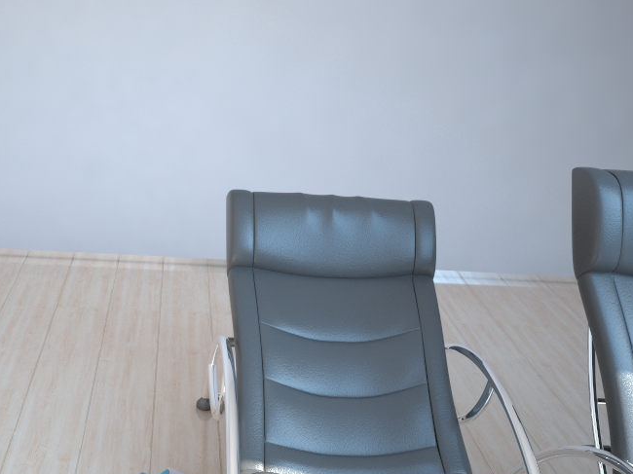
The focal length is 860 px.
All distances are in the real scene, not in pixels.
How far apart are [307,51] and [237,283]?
6.76 feet

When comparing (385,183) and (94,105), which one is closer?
(94,105)

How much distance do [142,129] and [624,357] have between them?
2.95 meters

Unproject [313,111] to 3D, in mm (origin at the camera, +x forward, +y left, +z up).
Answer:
(4684, 19, 685)

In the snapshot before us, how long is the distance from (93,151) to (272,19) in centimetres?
119

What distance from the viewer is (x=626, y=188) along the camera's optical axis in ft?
8.15

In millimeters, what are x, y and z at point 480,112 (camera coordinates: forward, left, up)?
(4823, -911, 694)

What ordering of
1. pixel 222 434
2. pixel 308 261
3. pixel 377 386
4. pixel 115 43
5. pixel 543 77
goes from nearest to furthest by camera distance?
1. pixel 377 386
2. pixel 308 261
3. pixel 222 434
4. pixel 115 43
5. pixel 543 77

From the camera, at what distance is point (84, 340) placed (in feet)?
12.7

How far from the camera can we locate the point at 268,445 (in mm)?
2529

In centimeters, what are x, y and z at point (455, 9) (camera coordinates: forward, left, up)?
(461, -74, 122)

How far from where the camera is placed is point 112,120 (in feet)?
14.9

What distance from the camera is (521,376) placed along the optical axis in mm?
4024

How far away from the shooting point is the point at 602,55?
4.82m

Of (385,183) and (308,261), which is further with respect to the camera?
(385,183)

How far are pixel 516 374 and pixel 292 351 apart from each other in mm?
1654

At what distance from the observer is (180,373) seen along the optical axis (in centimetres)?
369

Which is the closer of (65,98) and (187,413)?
(187,413)

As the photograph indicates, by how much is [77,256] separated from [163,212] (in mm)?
540

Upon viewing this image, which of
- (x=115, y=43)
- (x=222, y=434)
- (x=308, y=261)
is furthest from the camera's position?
(x=115, y=43)

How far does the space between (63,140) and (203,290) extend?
1093mm

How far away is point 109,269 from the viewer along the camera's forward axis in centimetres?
468

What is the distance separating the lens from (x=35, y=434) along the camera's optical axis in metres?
3.14
